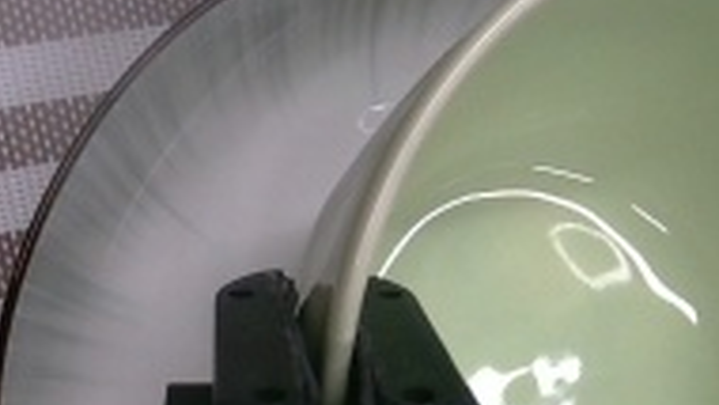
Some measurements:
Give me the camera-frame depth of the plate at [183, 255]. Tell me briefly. 0.165 m from the camera.
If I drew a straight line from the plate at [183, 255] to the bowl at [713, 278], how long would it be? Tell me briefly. Roughly 0.114 m.
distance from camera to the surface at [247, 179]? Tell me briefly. Depth: 0.177 m.
